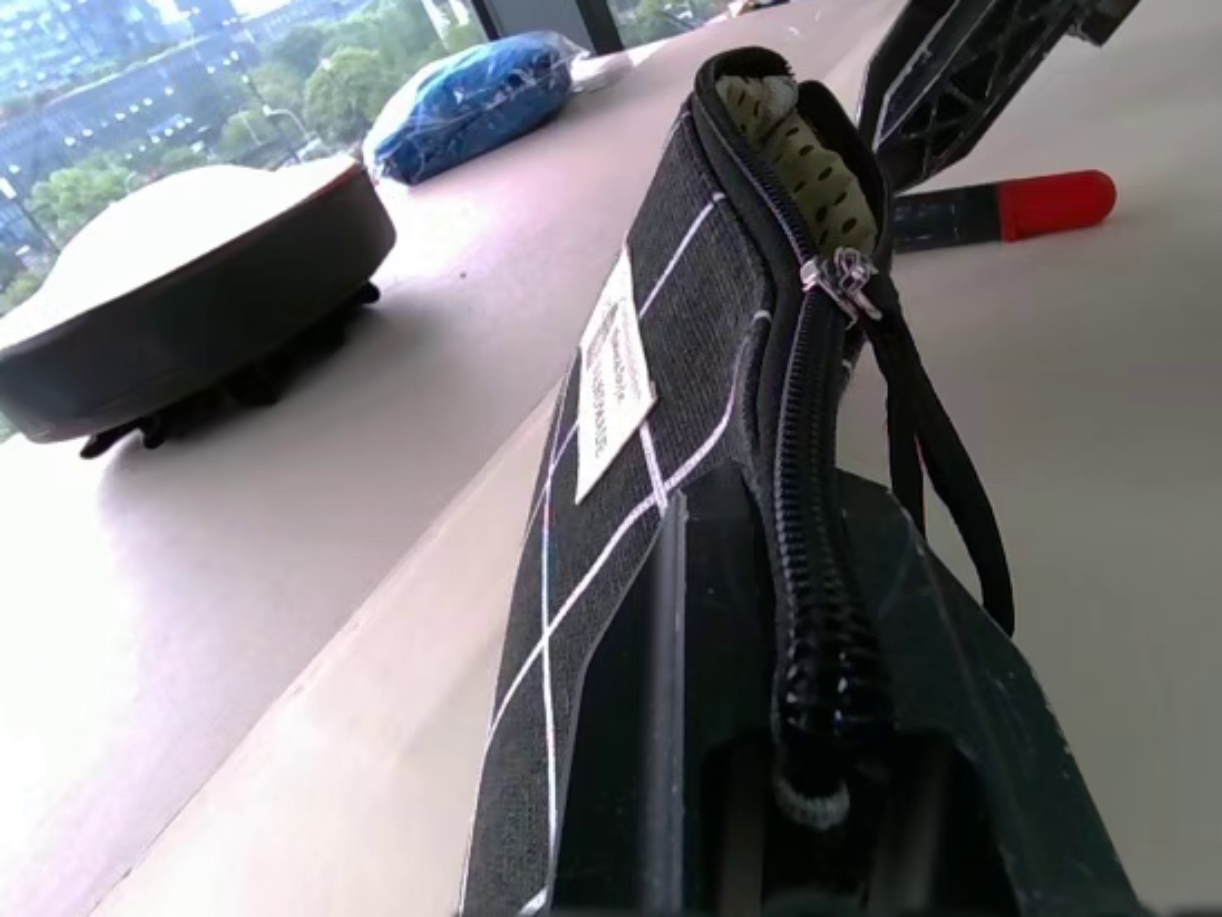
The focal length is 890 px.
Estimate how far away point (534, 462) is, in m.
0.267
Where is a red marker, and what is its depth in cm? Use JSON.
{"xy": [1020, 208], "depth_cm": 26.2}
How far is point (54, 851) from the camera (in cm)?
20.7
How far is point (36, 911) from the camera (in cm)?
19.4
